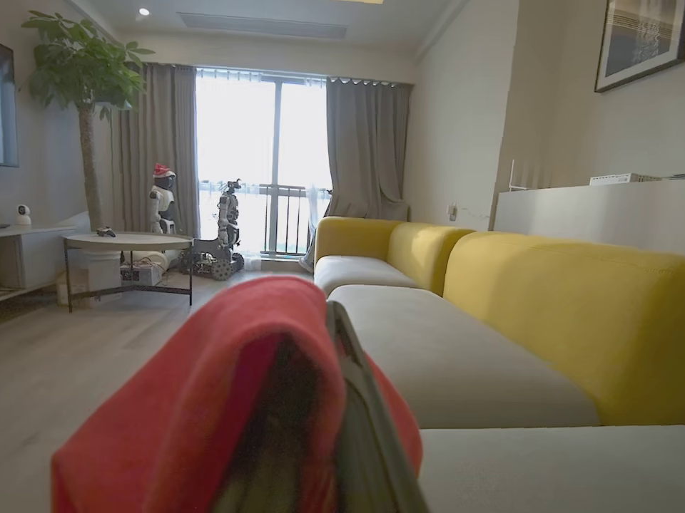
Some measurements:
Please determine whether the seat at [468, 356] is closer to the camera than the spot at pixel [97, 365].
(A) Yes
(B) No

(A) Yes

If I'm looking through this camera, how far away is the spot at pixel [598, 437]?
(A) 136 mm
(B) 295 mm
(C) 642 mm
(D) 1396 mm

(C) 642 mm

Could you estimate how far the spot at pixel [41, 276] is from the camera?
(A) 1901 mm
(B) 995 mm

(A) 1901 mm

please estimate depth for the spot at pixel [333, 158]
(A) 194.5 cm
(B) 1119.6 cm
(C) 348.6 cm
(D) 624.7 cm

(C) 348.6 cm

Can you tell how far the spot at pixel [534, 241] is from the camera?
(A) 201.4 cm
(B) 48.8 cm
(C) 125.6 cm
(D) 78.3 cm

(C) 125.6 cm

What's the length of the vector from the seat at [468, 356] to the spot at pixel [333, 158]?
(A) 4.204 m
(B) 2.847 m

(B) 2.847 m

